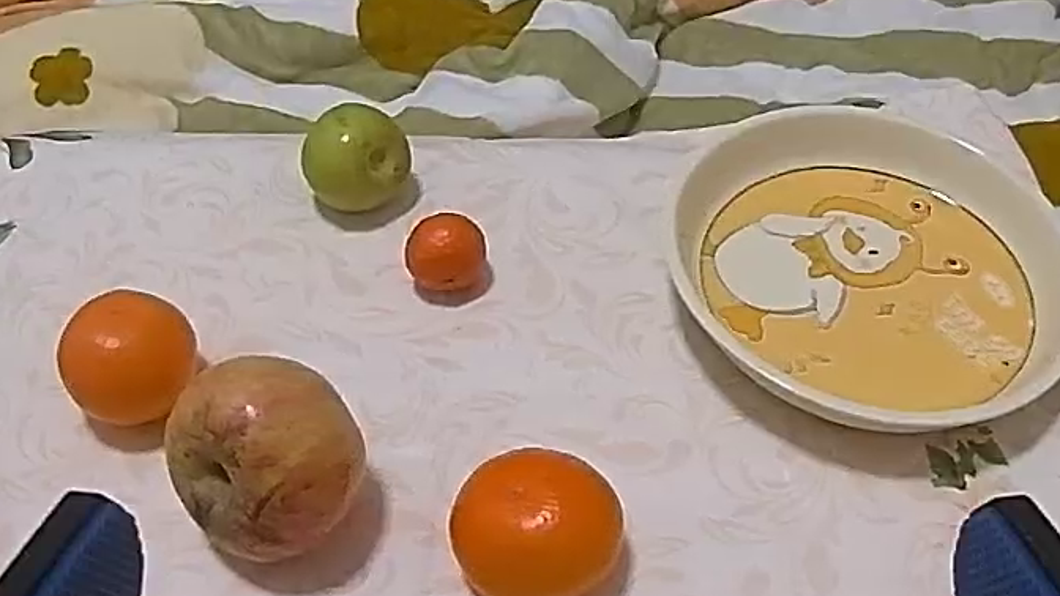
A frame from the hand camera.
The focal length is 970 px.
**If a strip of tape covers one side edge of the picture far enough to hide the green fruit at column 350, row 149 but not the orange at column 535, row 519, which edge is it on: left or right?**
Left.

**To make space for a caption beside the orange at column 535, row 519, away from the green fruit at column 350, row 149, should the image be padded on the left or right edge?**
Right.

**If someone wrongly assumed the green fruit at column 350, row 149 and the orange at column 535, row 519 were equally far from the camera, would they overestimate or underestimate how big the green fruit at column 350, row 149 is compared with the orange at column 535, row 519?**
Underestimate.

